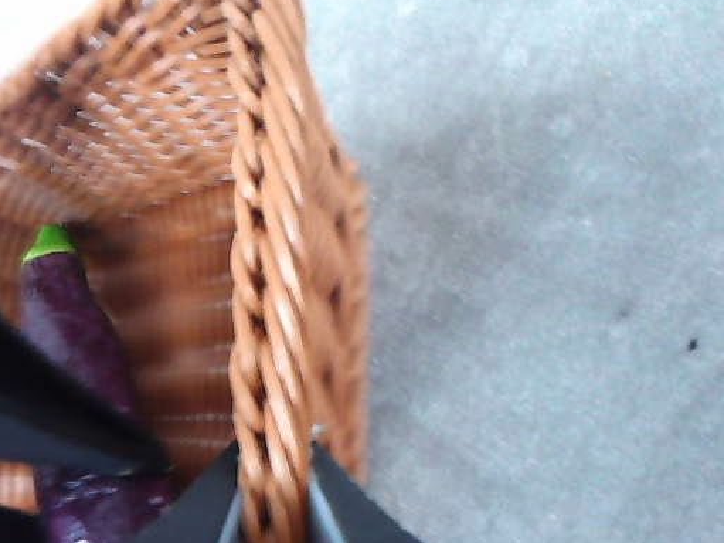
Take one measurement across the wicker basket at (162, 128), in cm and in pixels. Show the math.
Real span ≈ 14.5 cm
Edge pixels: (50, 42), (363, 421)
Apparent span = √((363 − 50)² + (421 − 42)²) = 492 px
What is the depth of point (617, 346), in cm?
23.0
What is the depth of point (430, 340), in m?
0.268
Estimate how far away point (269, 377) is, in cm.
11.3
